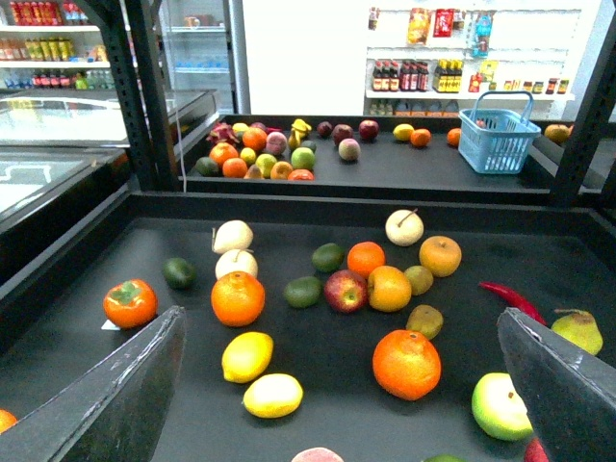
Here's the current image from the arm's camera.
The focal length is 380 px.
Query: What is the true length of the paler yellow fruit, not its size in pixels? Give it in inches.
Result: It's 3.4 inches long.
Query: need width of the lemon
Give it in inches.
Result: Around 3.1 inches across.
